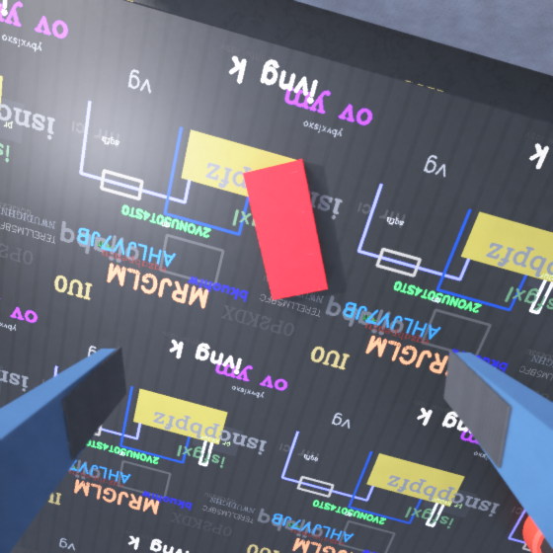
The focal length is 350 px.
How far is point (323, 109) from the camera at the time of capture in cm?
31.5

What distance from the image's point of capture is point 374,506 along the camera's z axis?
1.367 feet

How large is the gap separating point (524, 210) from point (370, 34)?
0.846 m

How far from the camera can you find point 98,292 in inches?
14.52

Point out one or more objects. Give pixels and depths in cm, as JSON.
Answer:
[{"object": "box", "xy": [286, 229], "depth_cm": 31.8}]

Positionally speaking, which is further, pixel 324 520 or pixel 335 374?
pixel 324 520

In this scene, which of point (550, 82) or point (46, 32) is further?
point (550, 82)

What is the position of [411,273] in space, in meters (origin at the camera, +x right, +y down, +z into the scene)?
(0.134, -0.003, 0.347)

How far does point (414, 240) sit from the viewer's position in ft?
1.113

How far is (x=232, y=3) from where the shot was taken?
93.3 centimetres

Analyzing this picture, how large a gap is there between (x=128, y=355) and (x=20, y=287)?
0.134m

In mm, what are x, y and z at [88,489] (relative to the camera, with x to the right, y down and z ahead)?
(-233, 264, 432)

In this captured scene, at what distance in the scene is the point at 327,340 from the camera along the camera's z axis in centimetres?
36.9

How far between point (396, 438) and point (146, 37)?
47.6 centimetres

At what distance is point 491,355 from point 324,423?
0.192 m

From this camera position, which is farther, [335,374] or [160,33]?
[335,374]

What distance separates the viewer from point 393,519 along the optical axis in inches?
16.54

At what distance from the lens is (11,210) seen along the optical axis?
0.352 m
